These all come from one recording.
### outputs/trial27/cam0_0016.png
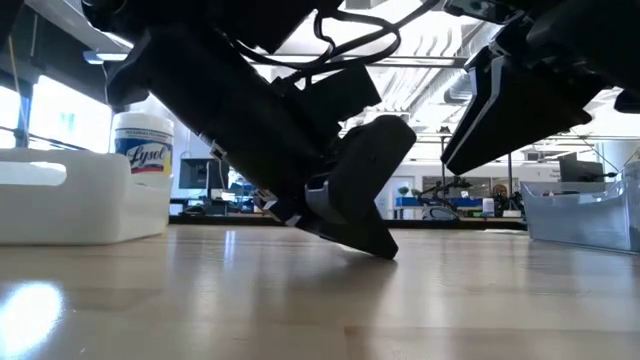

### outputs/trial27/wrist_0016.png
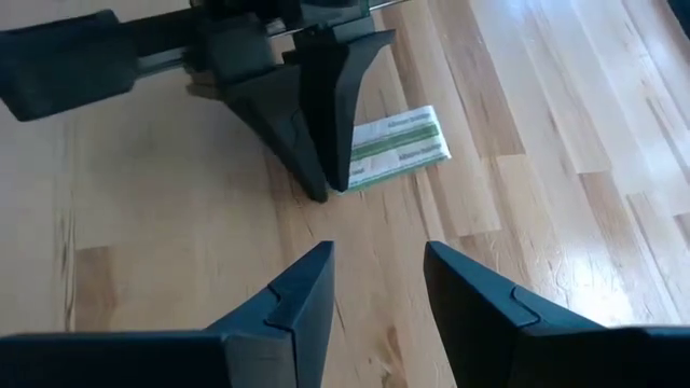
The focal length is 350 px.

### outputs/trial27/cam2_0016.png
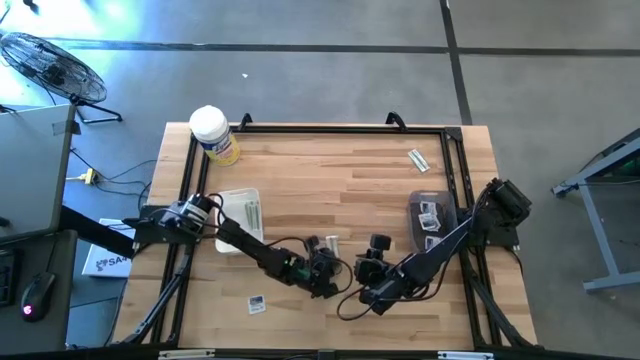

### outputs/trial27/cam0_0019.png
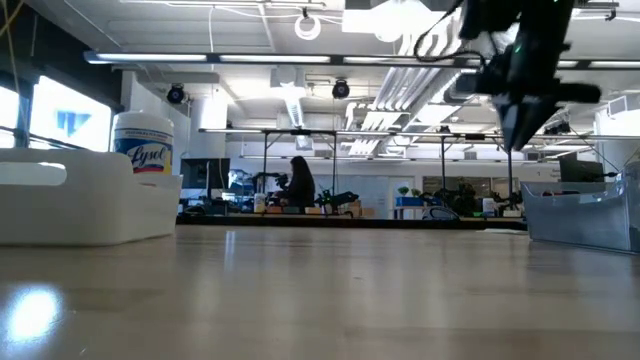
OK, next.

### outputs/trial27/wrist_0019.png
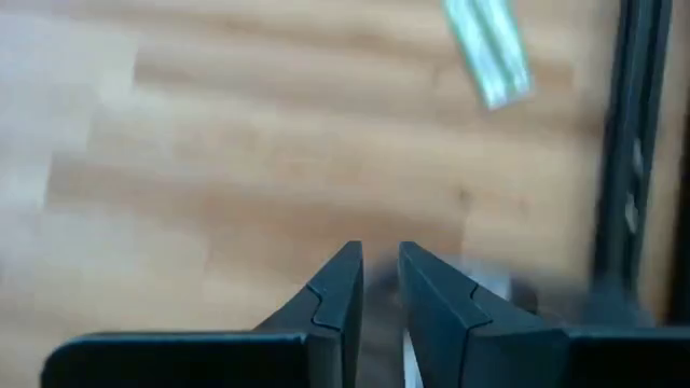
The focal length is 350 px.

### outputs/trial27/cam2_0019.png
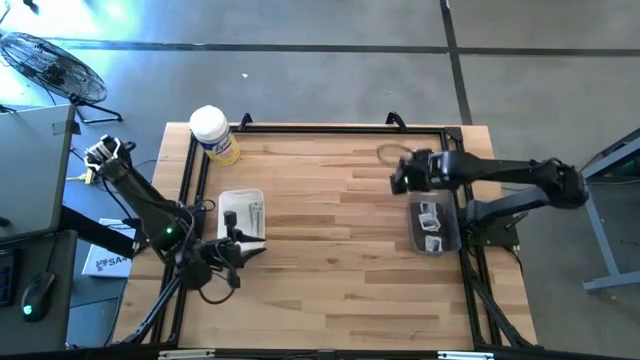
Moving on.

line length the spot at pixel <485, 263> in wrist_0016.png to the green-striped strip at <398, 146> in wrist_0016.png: 8.7 centimetres
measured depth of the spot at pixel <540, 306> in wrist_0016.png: 6.5 centimetres
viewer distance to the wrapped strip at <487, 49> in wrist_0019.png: 25.0 centimetres
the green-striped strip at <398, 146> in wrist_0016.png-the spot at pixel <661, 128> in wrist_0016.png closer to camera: the green-striped strip at <398, 146> in wrist_0016.png
